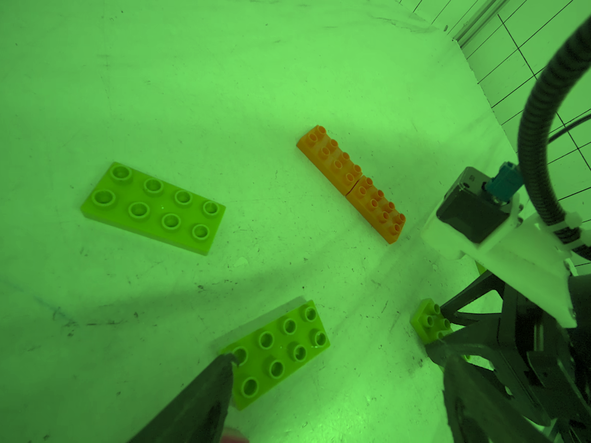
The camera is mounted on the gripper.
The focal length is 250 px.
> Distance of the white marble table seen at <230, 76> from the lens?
22.6 cm
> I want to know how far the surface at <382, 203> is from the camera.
23.7 cm
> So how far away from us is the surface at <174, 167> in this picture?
17.5 cm
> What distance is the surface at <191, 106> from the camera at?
19.8 cm
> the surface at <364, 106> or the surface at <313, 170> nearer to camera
the surface at <313, 170>
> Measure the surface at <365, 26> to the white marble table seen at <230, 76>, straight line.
29.7 cm
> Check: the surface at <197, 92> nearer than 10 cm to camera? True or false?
false
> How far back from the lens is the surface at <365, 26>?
39.2 cm
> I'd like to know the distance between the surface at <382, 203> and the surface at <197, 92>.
18.2 cm
